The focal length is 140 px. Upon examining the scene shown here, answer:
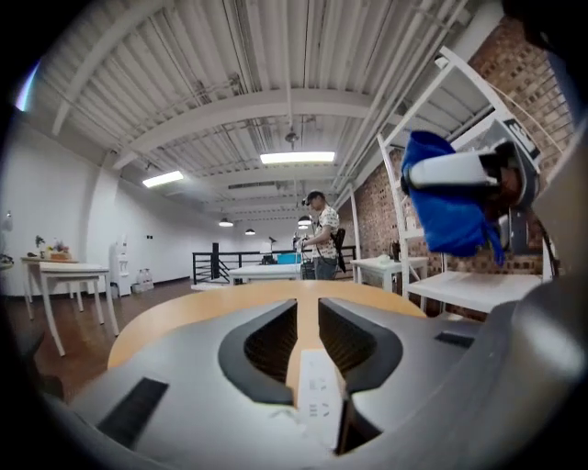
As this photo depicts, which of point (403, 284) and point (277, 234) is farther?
point (277, 234)

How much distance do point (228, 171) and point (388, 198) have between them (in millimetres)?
3154

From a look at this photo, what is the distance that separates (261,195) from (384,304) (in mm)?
3529

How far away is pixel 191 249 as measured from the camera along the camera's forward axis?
3.276m

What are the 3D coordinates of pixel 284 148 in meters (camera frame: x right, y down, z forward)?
(-0.286, -1.523, 2.243)

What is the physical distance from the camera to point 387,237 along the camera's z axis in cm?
209.9

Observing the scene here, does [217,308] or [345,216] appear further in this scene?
[345,216]

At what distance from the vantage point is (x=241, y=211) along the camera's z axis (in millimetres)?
4075

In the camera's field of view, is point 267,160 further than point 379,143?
Yes

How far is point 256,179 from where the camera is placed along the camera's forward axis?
2.739 metres

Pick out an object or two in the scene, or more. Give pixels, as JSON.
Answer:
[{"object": "power strip", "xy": [316, 400]}]

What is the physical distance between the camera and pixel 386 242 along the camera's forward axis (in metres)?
2.131

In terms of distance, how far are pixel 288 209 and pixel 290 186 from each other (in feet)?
3.205

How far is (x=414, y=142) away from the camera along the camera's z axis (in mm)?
97

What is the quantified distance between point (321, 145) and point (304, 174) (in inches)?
27.89

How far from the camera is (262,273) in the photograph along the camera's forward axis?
4.437ft

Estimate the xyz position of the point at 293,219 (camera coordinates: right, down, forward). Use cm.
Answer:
(-20.9, -41.1, 423.1)

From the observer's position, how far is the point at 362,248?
2.970m
